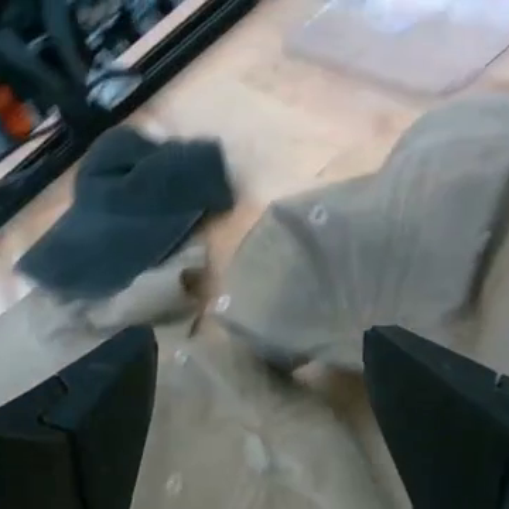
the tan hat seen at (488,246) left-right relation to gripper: right
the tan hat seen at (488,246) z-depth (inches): 7
